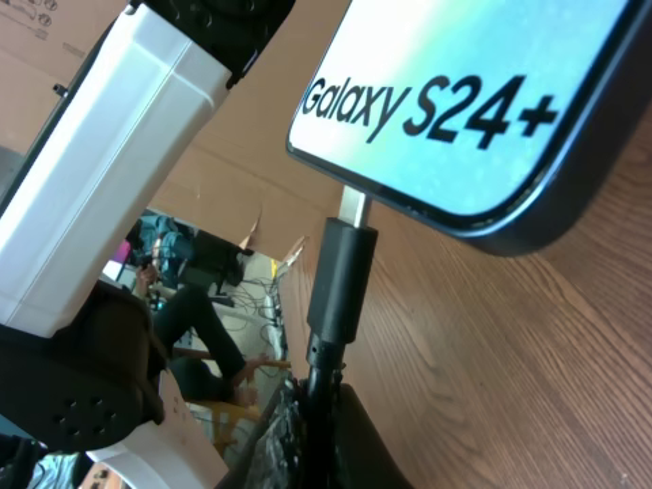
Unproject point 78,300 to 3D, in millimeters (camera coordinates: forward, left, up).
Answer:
(239, 135, -31)

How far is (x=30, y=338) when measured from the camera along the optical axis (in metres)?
0.235

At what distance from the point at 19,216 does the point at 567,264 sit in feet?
1.345

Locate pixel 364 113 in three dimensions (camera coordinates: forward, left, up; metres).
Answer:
(0.073, -0.006, 0.022)

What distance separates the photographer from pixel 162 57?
193 millimetres

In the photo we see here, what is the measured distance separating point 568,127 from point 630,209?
15.62 inches

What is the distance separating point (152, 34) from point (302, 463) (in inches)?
7.49

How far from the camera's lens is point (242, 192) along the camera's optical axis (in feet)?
2.761

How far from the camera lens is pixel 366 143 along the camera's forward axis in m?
0.069

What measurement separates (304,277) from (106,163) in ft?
2.138

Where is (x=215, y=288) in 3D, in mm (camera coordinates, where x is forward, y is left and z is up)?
(3659, 916, -365)

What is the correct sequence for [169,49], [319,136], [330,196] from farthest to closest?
[330,196] → [169,49] → [319,136]

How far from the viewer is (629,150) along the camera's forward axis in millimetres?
382

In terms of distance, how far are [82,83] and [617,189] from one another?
40.6 centimetres

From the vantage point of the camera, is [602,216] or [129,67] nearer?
[129,67]

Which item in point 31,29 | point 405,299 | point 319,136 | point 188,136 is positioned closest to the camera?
point 319,136

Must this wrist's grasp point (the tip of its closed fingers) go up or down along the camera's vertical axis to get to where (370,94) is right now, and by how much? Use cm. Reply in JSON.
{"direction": "up", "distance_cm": 6.0}

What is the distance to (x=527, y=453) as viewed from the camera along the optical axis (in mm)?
361

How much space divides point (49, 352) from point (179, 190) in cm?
60.0

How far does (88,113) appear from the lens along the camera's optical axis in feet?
0.650

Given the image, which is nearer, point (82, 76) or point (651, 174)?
point (82, 76)

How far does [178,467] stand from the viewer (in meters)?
0.314

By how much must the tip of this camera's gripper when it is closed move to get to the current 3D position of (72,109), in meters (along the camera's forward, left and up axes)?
(0.106, 0.116, 0.096)

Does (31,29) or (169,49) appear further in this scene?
(31,29)

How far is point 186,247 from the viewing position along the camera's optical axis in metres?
3.606

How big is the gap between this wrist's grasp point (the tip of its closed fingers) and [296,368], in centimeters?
66.7

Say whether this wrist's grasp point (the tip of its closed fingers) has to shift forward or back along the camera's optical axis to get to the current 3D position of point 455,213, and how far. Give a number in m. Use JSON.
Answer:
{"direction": "back", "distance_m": 0.047}
